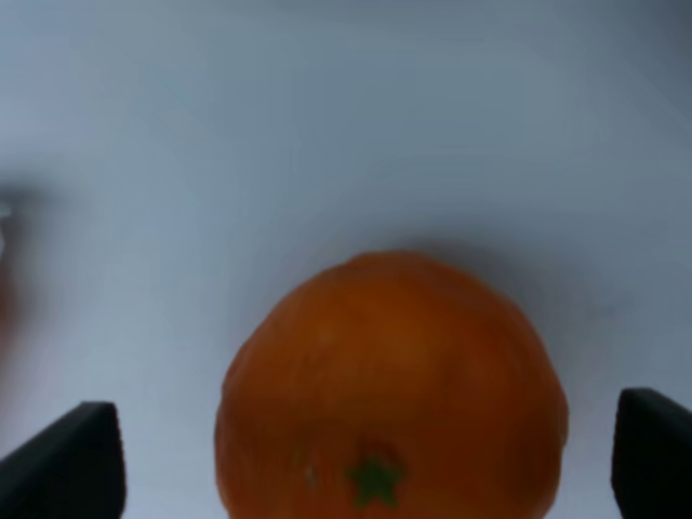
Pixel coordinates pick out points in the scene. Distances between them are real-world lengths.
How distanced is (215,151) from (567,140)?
9.3cm

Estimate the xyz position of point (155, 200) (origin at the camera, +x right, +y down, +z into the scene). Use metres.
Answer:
(-0.051, -0.017, 0.177)

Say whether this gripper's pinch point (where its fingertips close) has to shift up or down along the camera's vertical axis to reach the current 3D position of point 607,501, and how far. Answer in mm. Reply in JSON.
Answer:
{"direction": "down", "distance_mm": 32}

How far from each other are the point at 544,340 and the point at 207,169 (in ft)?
0.331

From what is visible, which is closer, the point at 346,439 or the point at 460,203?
the point at 346,439

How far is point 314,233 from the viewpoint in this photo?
0.575ft

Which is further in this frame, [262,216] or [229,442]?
[262,216]

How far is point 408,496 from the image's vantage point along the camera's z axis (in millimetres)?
114

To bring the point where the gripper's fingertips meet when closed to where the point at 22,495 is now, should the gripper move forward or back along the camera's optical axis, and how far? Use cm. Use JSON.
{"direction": "back", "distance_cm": 3.2}

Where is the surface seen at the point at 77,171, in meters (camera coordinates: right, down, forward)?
(-0.072, -0.025, 0.178)

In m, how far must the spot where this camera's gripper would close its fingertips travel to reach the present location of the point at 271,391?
0.020

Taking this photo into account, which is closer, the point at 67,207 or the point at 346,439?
the point at 346,439

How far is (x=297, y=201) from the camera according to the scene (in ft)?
0.575

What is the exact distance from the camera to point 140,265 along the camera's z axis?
7.01 inches

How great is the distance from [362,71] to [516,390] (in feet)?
0.314

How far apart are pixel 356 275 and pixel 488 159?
0.198 feet

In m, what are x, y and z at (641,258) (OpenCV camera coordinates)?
(0.077, -0.001, 0.171)

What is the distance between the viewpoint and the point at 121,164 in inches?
6.99

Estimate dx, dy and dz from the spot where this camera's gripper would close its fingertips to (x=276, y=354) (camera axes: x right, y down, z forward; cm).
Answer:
(-1.8, -1.3, 0.5)

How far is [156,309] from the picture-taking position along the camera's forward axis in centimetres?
17.8

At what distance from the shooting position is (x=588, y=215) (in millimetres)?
172

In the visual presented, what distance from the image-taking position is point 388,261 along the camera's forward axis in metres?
0.151

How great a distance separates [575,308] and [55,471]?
12.9 cm

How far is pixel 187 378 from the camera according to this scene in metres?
0.178
